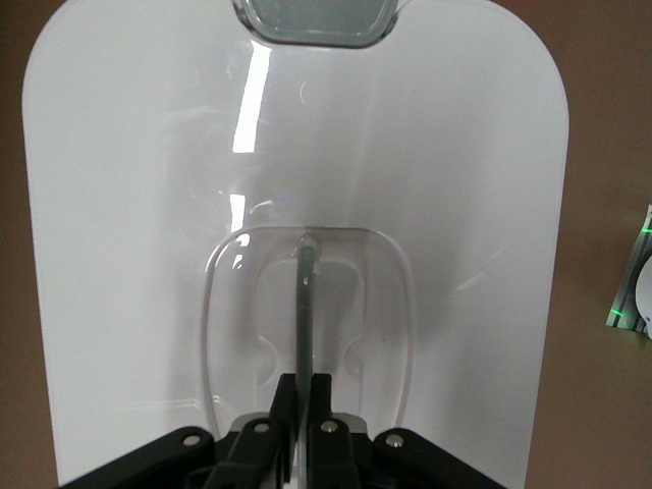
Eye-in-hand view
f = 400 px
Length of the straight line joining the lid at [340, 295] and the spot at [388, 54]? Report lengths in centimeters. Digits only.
11.6
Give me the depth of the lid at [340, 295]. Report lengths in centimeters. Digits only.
19.2
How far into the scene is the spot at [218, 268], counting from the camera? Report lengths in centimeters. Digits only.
18.8
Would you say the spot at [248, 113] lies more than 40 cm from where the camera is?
no
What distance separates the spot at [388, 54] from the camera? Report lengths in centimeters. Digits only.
18.2
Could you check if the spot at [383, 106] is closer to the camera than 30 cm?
yes
